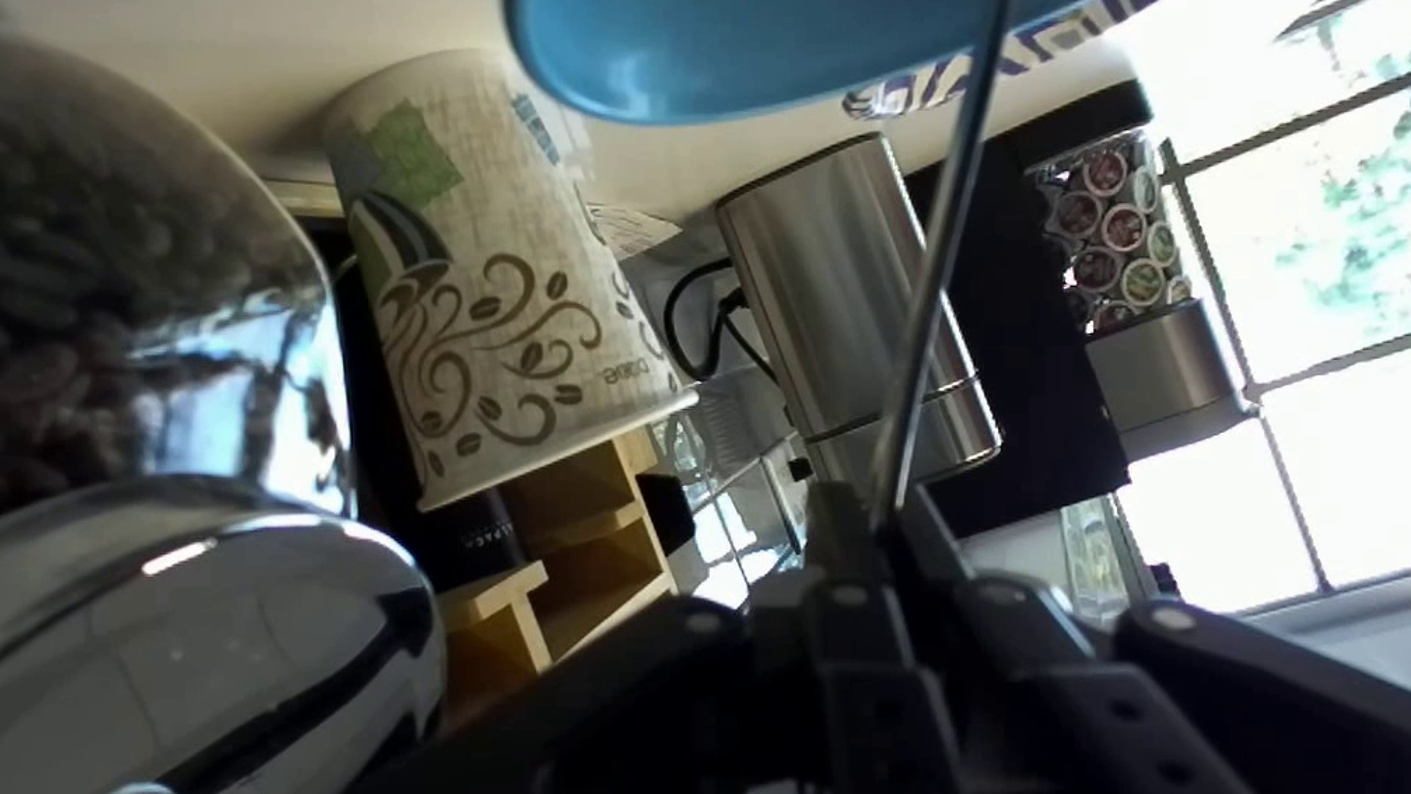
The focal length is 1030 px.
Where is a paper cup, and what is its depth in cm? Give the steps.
Location: (518, 339)
Edges: (402, 65), (560, 457)
Size in the image = sqrt((560 - 402)**2 + (457 - 65)**2) = 423 px
Physical size ~ 11.3 cm
Depth = focal length * physical size / size in the image = 1030 * 11.3 / 423 = 27.5 cm
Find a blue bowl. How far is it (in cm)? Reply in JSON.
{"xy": [692, 38], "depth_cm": 17.2}
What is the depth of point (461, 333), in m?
0.272
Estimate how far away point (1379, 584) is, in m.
3.674
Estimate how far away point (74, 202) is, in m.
0.138
